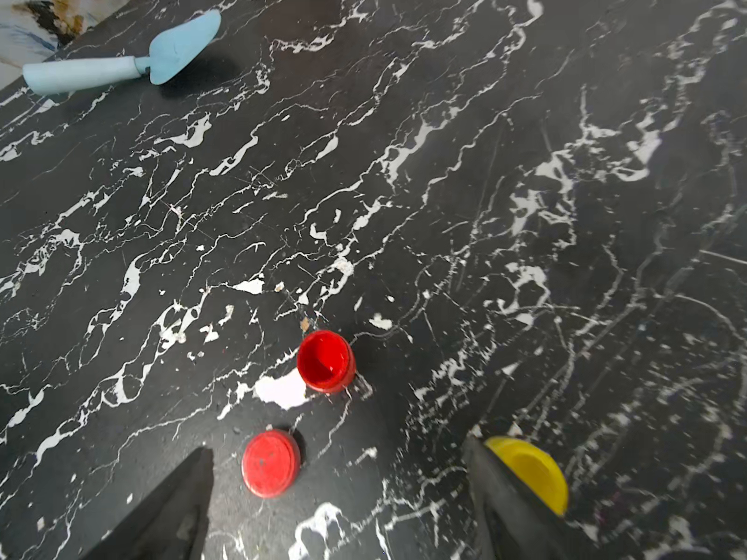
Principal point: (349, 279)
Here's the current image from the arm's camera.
Operator: If the gripper's fingertips are the origin and the axes are the camera's (x right, y down, z forward), what are the paint jar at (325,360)'s coordinates in mm?
Robot: [-11, -7, 96]
Operator: Give the coordinates of the red lid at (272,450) relative to where the fingertips meet when the gripper is closed, in mm, camera axes x right, y down, z forward.
Robot: [-42, 41, 89]
